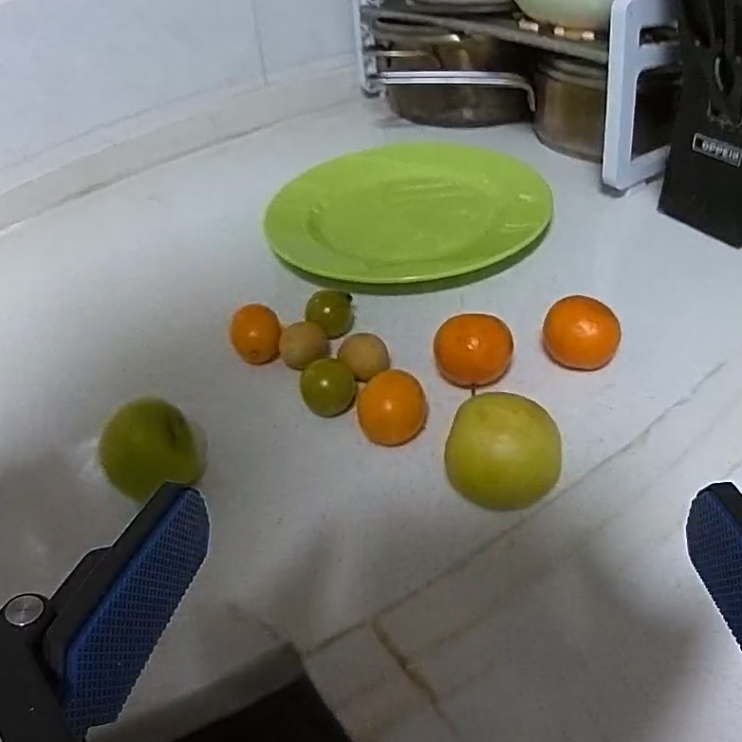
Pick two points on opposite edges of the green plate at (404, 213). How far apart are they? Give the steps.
Physical span: about 21.9 cm
Edges: (264, 224), (552, 202)
Span in pixels = sqrt((552 - 264)^2 + (224 - 202)^2) = 289 px
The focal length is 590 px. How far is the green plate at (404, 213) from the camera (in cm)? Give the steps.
Depth = focal length * physical span / span in pixels = 590 * 21.9 / 289 = 44.7 cm
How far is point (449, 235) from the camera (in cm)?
42.6
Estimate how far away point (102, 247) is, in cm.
46.0
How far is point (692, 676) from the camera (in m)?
0.179
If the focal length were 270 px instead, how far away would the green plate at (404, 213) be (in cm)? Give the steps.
Depth = focal length * physical span / span in pixels = 270 * 21.9 / 289 = 20.5 cm
